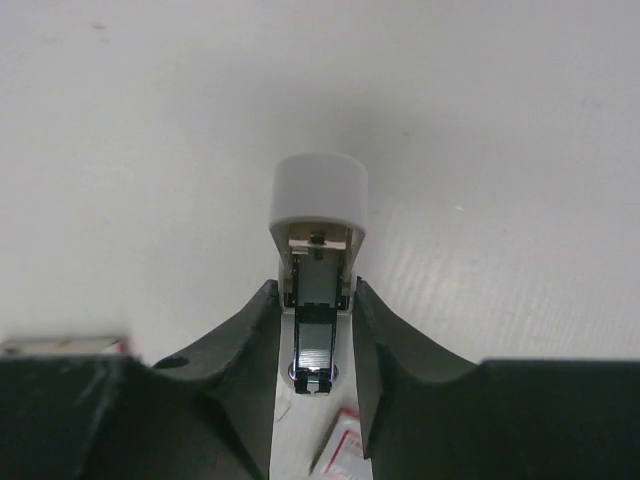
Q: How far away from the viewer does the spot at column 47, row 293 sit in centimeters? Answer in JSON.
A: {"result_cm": 20.8}
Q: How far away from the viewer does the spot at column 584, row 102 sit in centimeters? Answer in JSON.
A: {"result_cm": 18.6}
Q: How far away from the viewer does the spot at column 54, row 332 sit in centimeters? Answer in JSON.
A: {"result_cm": 20.9}
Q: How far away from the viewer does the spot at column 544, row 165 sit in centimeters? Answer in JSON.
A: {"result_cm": 18.9}
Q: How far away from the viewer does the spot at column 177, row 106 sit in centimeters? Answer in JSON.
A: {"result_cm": 19.7}
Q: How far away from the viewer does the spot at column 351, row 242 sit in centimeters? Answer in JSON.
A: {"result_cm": 12.6}
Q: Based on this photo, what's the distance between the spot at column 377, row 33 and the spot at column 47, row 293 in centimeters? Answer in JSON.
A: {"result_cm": 21.9}
